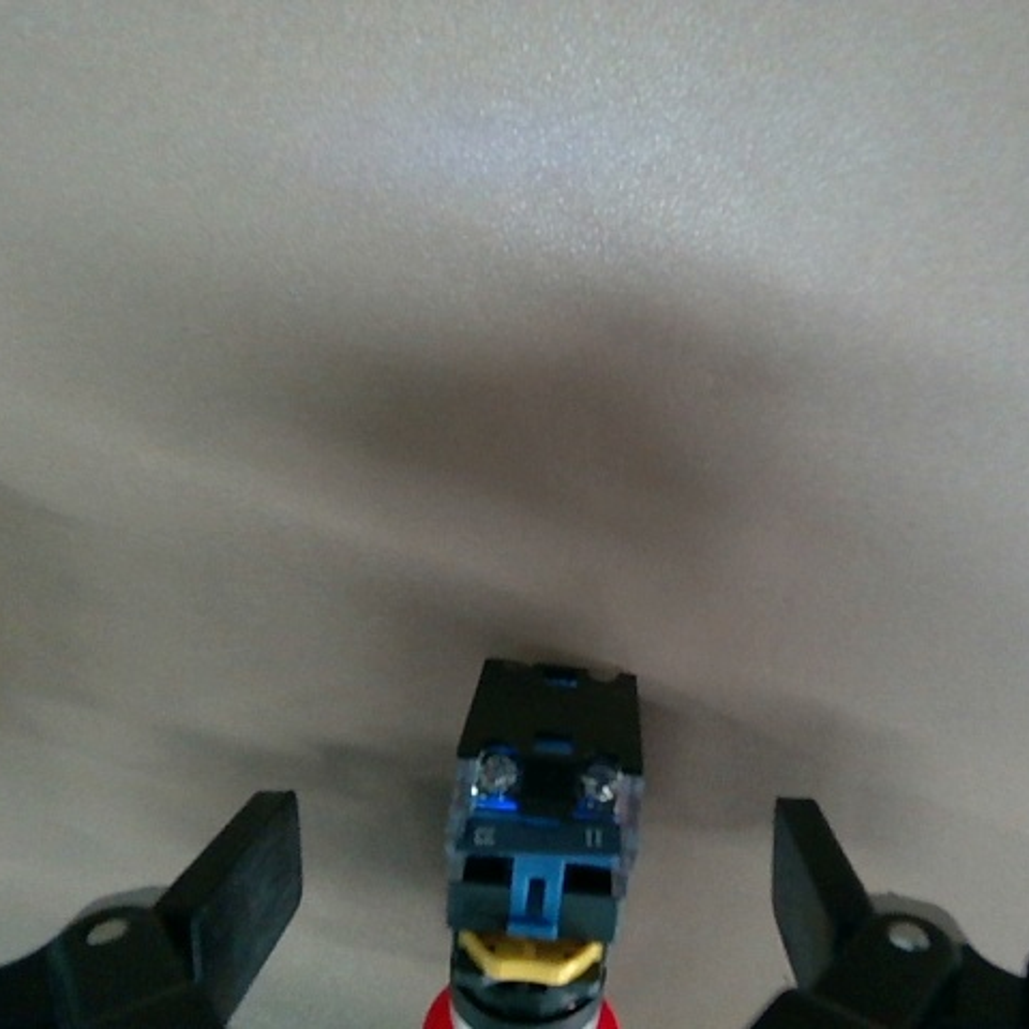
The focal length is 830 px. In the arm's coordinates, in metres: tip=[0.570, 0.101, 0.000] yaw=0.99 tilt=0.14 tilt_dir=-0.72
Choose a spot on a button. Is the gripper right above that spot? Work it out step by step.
Button: at (539, 860)
Where the gripper would land: (544, 819)
Gap right in the image ≈ 0.001 m
Gap up in the image ≈ 0.014 m (measured parallel to the ground, though from here the point appears below the landing spot)
Image right, in the arm's axes = (cos(yaw), sin(yaw)) = (cos(0.99), sin(0.99)) = (0.549, 0.836)
Image up, in the arm's axes = (-sin(yaw), cos(yaw)) = (-0.836, 0.549)
Move = gap right · image right + gap up · image up = 0.001 · (0.549, 0.836) + 0.014 · (-0.836, 0.549) = (-0.011, 0.009) m
Goal = tip + move = (0.570, 0.101) + (-0.011, 0.009) = (0.559, 0.110) m
Length of the move = √((-0.011)² + 0.009²) = 0.014 m
Lined up (within 0.02 m)? 0.014 < 0.02, so yes
